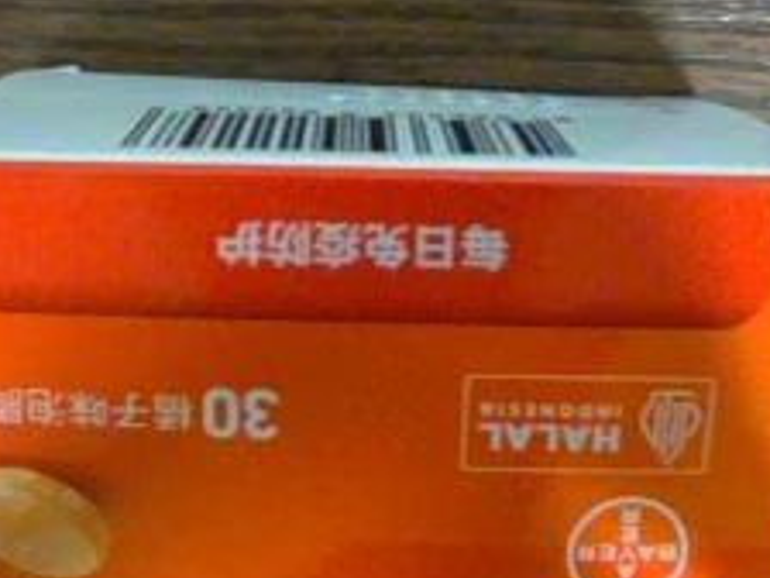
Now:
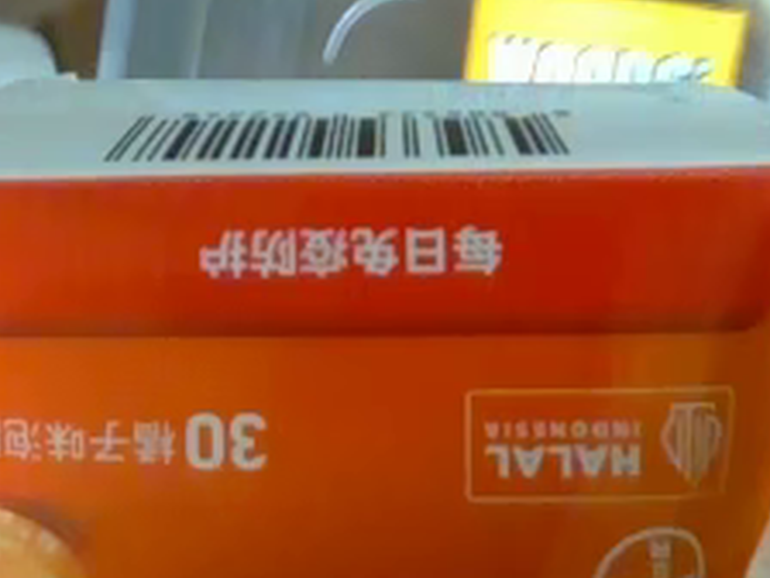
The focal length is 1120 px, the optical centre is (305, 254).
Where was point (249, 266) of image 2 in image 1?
moved
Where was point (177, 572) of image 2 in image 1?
moved
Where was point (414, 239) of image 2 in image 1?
moved
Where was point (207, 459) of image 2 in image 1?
moved
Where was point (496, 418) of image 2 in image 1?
moved
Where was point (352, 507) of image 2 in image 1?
moved
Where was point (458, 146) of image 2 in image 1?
on the gripper
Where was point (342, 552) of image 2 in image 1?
moved
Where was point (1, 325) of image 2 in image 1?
moved
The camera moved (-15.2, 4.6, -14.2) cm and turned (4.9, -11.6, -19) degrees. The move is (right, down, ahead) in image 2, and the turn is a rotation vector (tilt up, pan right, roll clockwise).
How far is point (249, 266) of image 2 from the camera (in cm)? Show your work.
Same point in image 1: it moved, so can't triangulate
Depth ~ 7.3 cm
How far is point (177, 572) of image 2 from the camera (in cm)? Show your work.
Same point in image 1: it moved, so can't triangulate
Depth ~ 7.7 cm
